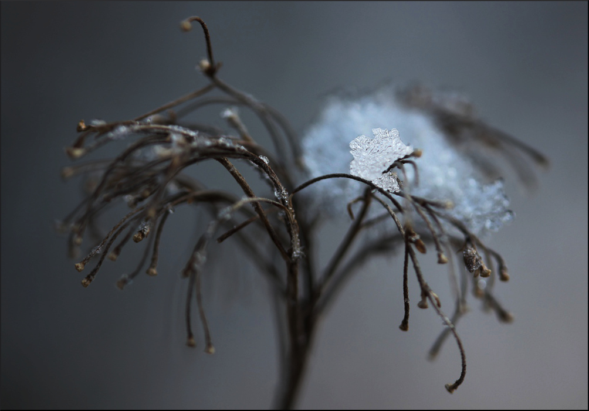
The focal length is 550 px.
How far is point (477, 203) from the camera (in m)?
0.058
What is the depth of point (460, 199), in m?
0.059
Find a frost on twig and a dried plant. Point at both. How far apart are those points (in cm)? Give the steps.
Frost on twig: at (378, 157), depth ≈ 4.9 cm
Dried plant: at (300, 208), depth ≈ 6.6 cm
Gap in the image plane ≈ 0.8 cm
Depth gap = 6.6 - 4.9 = 1.7 cm
Distance = √(gap in the image plane² + depth gap²) = √(0.8² + 1.7²) = 1.9 cm
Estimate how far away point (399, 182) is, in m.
0.049
